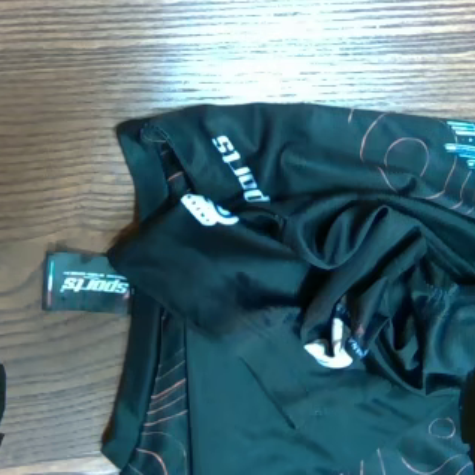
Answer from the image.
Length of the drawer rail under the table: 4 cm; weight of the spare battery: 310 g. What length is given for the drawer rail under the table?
4 cm

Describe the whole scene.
A dark, shiny sports garment lies crumpled on a wood-grain surface, with white lettering and thin orange curved lines printed on it. A dark tag sticks out to its left, and black shapes that are probably gripper fingers show at the left and right edges. Light reflects off the wood near the top.

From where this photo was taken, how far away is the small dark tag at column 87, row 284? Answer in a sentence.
The distance between the lens and the small dark tag at column 87, row 284 is 9.6 inches.

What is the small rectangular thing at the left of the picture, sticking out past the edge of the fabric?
It is a dark tag with white lettering on it, attached to the garment.

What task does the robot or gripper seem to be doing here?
It seems to be handling a crumpled piece of dark sports clothing on a table, perhaps to spread it out or fold it.

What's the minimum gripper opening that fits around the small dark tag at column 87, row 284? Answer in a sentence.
A grasp on the small dark tag at column 87, row 284 requires a jaw opening of about 1.6 inches.

